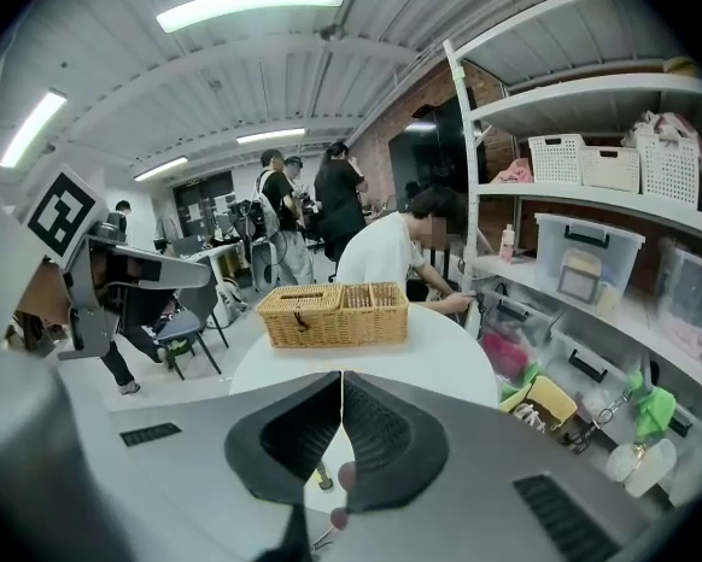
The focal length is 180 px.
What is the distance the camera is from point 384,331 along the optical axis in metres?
0.354

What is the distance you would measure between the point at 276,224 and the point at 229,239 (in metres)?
1.750

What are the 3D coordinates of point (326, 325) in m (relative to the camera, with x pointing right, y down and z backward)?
(-0.049, 0.087, -0.351)

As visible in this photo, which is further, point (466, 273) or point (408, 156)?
point (408, 156)

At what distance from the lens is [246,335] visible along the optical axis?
159.0 centimetres

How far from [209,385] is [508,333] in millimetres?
2023

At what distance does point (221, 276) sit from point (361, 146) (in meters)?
3.649

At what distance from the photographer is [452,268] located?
192.2 centimetres

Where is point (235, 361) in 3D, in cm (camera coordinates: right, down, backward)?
(-94.4, 65.4, -126.5)

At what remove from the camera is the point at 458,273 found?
1.393 metres

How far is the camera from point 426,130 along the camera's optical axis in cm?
123.3

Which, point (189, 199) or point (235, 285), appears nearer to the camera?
point (235, 285)

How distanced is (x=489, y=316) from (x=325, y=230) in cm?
139.3

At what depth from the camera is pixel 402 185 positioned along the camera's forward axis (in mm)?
1858

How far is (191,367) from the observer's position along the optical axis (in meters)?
1.159

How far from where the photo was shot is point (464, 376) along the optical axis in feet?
0.841

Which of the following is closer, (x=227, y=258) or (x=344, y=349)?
(x=344, y=349)
